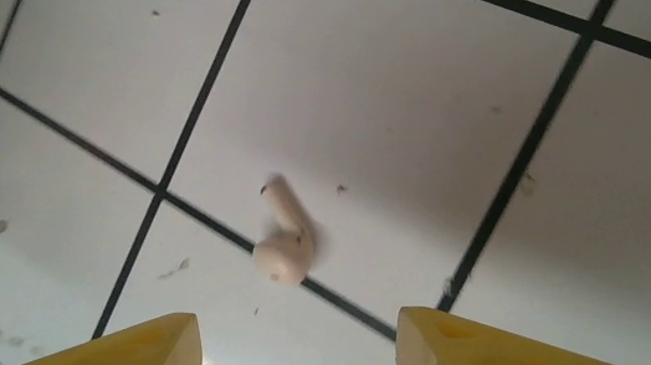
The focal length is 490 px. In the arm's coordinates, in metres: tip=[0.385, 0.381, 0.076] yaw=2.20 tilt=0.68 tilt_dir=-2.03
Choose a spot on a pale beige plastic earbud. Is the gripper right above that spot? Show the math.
Pale beige plastic earbud: at (283, 256)
Spot straight below the gripper: (362, 291)
Offset right in the image ≈ -0.020 m
Offset up in the image ≈ 0.011 m
Image right, in the arm's axes = (cos(yaw), sin(yaw)) = (cos(2.20), sin(2.20)) = (-0.589, 0.808)
Image up, in the arm's axes = (-sin(yaw), cos(yaw)) = (-0.808, -0.589)
Move = offset right × image right + offset up × image up = -0.020 × (-0.589, 0.808) + 0.011 × (-0.808, -0.589) = (0.003, -0.023) m
Target = tip + move = (0.385, 0.381) + (0.003, -0.023) = (0.388, 0.358) m
Length of the move = √(0.003² + (-0.023)²) = 0.023 m
Lined up (within 0.02 m)? 0.023 ≥ 0.02, so no
